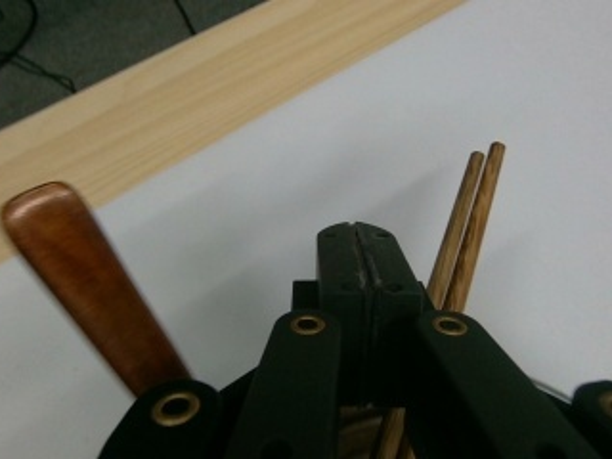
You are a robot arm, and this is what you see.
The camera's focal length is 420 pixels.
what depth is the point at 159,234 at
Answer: Around 18.3 centimetres.
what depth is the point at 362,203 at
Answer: Around 18.4 centimetres.
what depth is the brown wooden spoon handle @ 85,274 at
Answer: Around 8.7 centimetres.
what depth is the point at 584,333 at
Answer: Around 15.8 centimetres.
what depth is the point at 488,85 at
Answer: Around 20.6 centimetres.
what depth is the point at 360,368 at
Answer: Around 8.0 centimetres.
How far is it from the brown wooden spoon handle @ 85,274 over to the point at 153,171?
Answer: About 14.3 centimetres apart.
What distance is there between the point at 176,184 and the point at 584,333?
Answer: roughly 18.1 centimetres
